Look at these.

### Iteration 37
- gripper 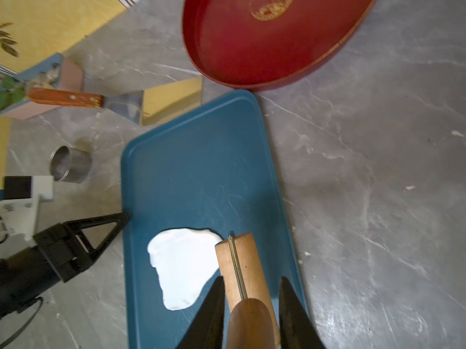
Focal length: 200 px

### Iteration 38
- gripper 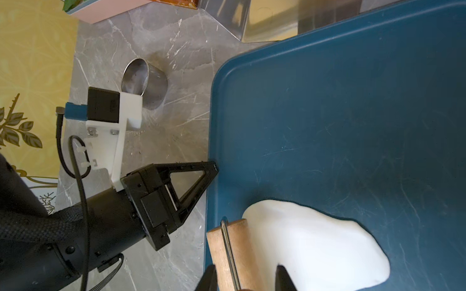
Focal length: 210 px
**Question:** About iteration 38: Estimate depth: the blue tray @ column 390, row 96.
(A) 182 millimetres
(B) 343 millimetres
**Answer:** A

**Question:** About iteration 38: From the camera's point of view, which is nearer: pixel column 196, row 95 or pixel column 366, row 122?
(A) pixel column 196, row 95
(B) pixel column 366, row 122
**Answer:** B

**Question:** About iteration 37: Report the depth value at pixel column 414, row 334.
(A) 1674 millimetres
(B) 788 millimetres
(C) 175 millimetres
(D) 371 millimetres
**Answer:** C

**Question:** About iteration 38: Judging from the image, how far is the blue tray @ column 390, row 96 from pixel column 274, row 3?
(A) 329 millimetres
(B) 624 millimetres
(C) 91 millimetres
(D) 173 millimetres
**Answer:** D

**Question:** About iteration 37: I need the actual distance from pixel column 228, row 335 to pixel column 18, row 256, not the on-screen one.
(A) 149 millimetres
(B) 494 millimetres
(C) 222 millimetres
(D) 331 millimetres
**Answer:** D

